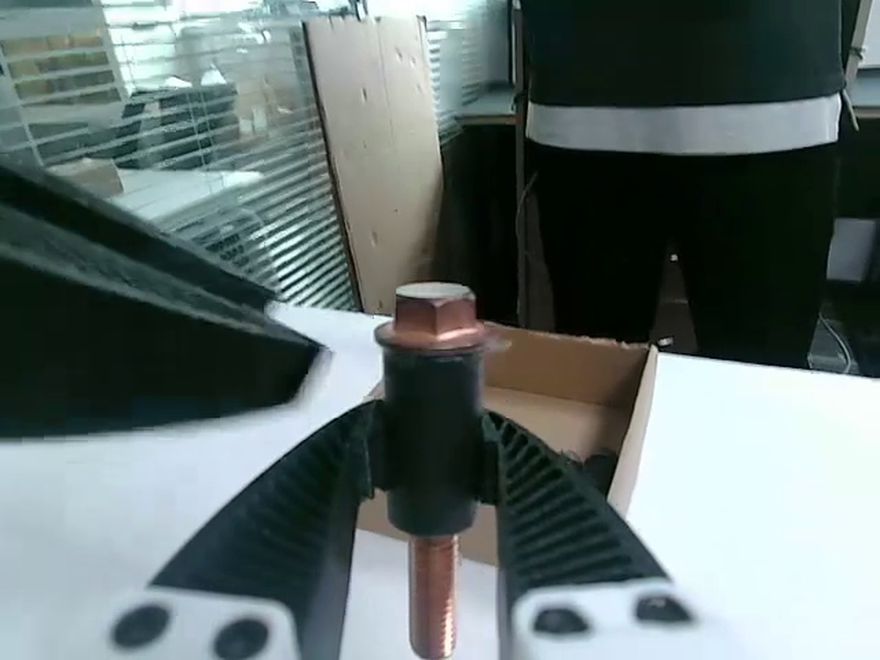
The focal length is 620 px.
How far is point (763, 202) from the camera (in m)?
0.649
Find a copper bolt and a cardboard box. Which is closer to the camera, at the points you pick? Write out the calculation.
Copper bolt: pixel (432, 557), depth: about 13.7 cm
Cardboard box: pixel (579, 392), depth: about 42.5 cm
Comparison: 13.7 < 42.5
Closer: copper bolt
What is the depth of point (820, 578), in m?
0.303
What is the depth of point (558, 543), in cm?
9.2
